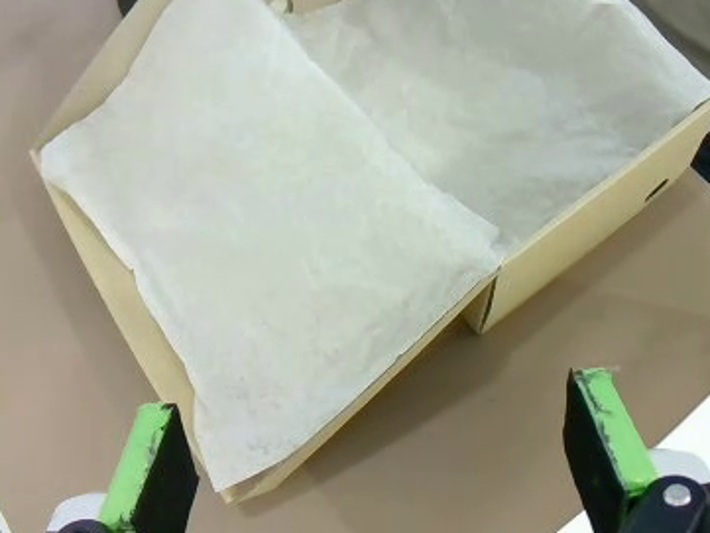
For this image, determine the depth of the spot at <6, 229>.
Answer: Roughly 56.4 cm
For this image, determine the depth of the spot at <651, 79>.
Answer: Roughly 46.0 cm
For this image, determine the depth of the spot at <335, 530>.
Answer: Roughly 44.8 cm
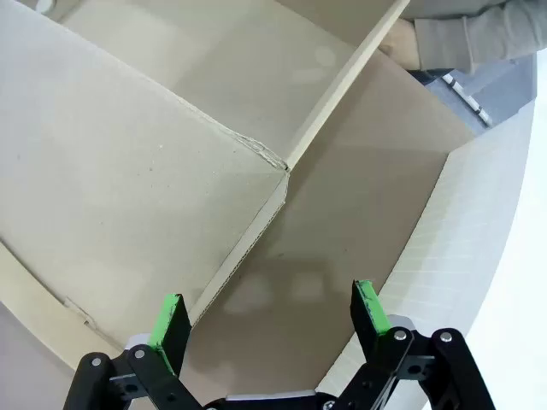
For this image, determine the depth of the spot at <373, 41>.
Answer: Roughly 17.4 cm
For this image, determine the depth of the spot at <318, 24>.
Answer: Roughly 29.6 cm
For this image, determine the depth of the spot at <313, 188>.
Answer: Roughly 27.8 cm
